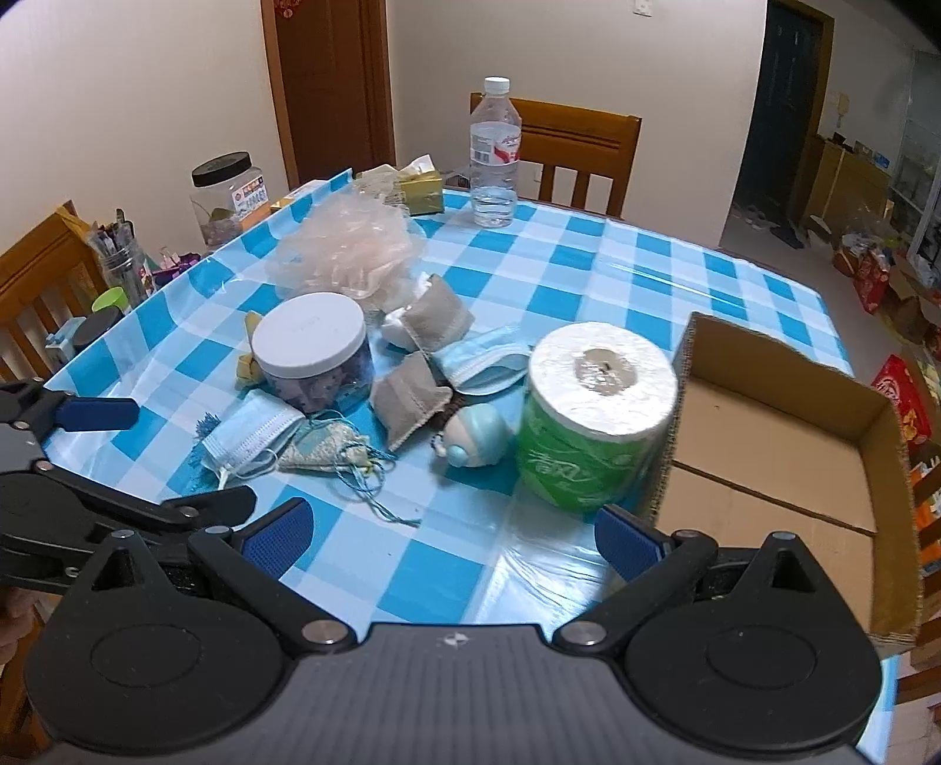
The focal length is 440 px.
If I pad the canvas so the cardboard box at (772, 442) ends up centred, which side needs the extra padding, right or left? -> right
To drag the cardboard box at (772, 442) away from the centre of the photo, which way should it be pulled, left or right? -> right
